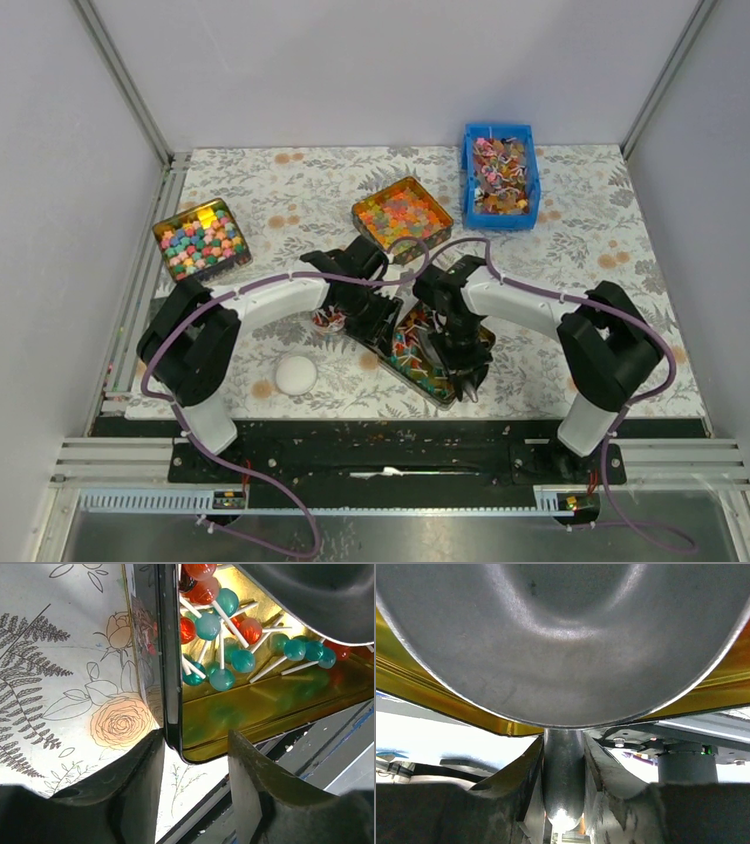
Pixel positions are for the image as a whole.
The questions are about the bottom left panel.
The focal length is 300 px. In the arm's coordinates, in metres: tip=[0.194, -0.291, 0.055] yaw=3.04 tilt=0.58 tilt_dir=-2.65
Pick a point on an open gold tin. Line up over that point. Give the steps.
Open gold tin: pixel (295, 702)
Going straight down, the gripper lands at: (161, 694)
Offset right in the picture ≈ 0.074 m
Offset up in the picture ≈ -0.007 m
Picture right, in the arm's axes = (cos(yaw), sin(yaw)) = (cos(3.04), sin(3.04)) = (-0.995, 0.101)
Picture up, in the arm's axes = (-sin(yaw), cos(yaw)) = (-0.101, -0.995)
Move = offset right × picture right + offset up × picture up = 0.074 × (-0.995, 0.101) + (-0.007) × (-0.101, -0.995) = (-0.073, 0.014) m
Target = tip + move = (0.194, -0.291) + (-0.073, 0.014) = (0.121, -0.277) m
Length of the move = √((-0.073)² + 0.014²) = 0.074 m
Lined up to begin with (within 0.02 m)? 0.074 ≥ 0.02, so no
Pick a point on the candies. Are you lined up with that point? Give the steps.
Candies: pixel (222, 641)
Going straight down, the gripper lands at: (161, 694)
Offset right in the picture ≈ 0.035 m
Offset up in the picture ≈ 0.031 m
Picture right, in the arm's axes = (cos(yaw), sin(yaw)) = (cos(3.04), sin(3.04)) = (-0.995, 0.101)
Picture up, in the arm's axes = (-sin(yaw), cos(yaw)) = (-0.101, -0.995)
Move = offset right × picture right + offset up × picture up = 0.035 × (-0.995, 0.101) + 0.031 × (-0.101, -0.995) = (-0.038, -0.027) m
Target = tip + move = (0.194, -0.291) + (-0.038, -0.027) = (0.156, -0.318) m
Length of the move = √((-0.038)² + (-0.027)²) = 0.047 m
Lined up (within 0.02 m)? 0.047 ≥ 0.02, so no
